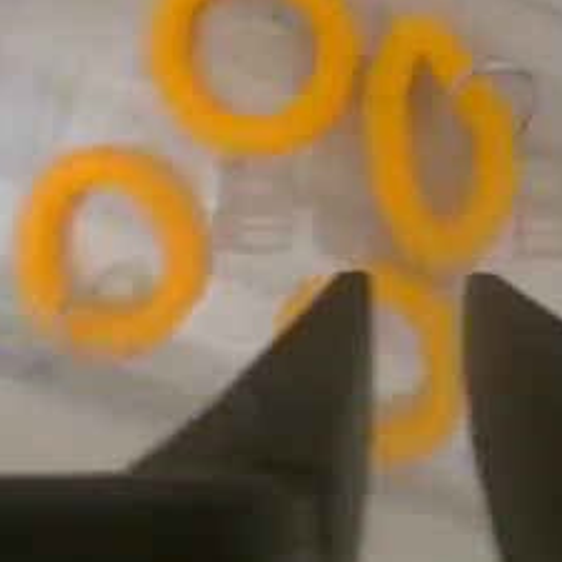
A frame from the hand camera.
Query: How much does the orange-yellow spring keychain @ <443, 243> measure along its longest side? (Unit: centimeters) Digits only.
Result: 6.4
Query: is the orange-yellow spring keychain @ <443, 243> over 7 centimeters wide
Result: No.
